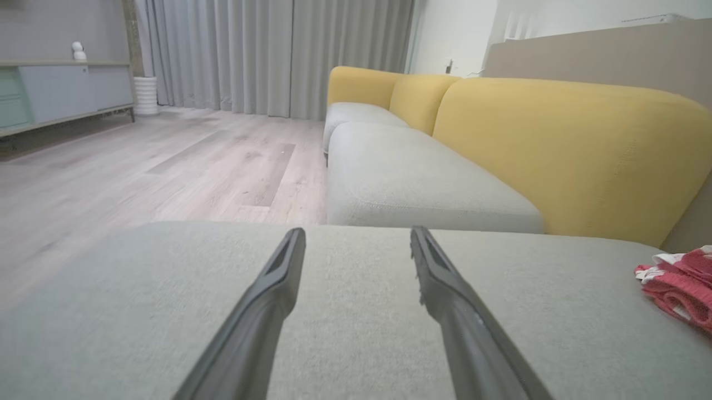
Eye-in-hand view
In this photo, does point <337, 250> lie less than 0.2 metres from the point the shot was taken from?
No.
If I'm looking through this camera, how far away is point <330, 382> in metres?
Approximately 0.21 metres.
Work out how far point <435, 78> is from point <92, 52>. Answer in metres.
Approximately 2.97 metres.
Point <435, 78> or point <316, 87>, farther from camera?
Point <316, 87>.
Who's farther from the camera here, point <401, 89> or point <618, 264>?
Point <401, 89>.
